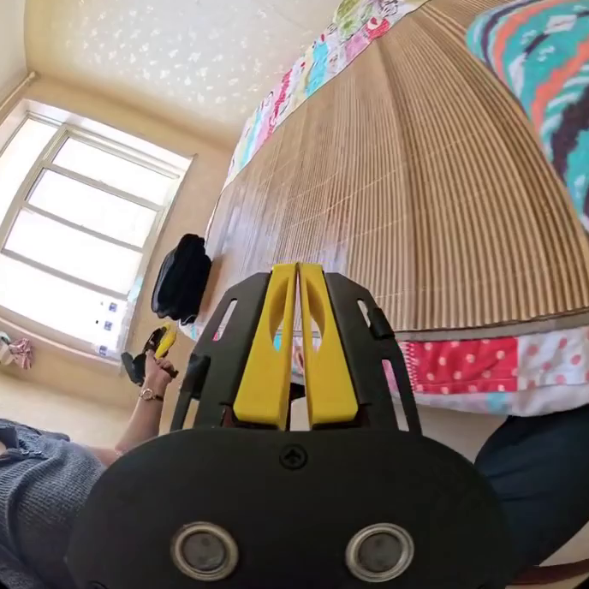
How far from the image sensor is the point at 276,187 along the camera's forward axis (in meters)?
0.70

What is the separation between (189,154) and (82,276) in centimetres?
140.3

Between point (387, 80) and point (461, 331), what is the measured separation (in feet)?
1.78

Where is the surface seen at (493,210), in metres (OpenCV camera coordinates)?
(0.216, -0.086, 0.195)

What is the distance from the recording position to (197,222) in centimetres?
182.1

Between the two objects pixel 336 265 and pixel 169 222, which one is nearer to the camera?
pixel 336 265

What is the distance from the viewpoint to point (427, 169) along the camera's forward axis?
0.27m

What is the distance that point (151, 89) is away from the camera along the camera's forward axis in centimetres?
131.4

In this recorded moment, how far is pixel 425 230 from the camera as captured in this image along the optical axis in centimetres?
26.3

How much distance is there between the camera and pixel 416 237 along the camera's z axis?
0.896 ft

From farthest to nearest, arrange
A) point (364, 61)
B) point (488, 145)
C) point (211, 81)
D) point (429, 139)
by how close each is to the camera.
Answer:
point (211, 81) → point (364, 61) → point (429, 139) → point (488, 145)

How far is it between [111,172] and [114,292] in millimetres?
1113

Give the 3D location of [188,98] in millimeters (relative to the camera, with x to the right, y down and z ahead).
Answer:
(-881, -1588, 1439)

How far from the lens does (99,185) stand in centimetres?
155.2

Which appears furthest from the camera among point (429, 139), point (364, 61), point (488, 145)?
point (364, 61)

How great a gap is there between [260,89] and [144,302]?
1.82m

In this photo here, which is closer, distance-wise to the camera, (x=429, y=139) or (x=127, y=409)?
(x=429, y=139)

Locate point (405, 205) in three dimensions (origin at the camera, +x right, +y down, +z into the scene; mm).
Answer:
(154, -120, 295)

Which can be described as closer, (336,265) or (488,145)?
(488,145)

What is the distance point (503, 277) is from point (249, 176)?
1055mm

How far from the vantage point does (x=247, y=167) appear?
1081 millimetres

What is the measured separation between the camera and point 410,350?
9.63 inches

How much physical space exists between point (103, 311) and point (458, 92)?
2.23 metres
